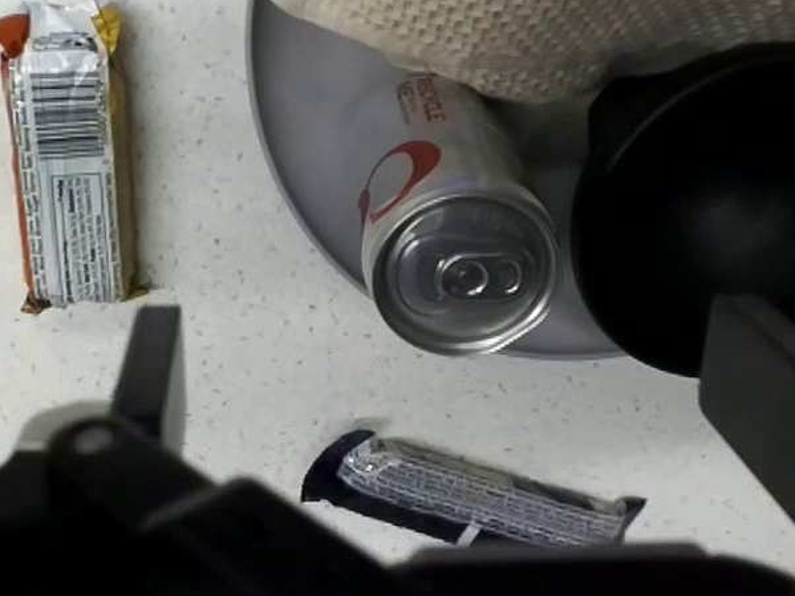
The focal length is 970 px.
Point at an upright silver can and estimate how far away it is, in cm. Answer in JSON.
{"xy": [462, 275], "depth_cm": 28.5}
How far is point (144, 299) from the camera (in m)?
0.401
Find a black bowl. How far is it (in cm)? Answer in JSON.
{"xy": [771, 189], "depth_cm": 35.2}
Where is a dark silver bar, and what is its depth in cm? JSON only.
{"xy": [485, 489], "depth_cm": 43.3}
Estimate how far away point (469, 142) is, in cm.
30.8
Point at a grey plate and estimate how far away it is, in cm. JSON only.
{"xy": [307, 93], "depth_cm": 35.9}
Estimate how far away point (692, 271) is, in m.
0.363
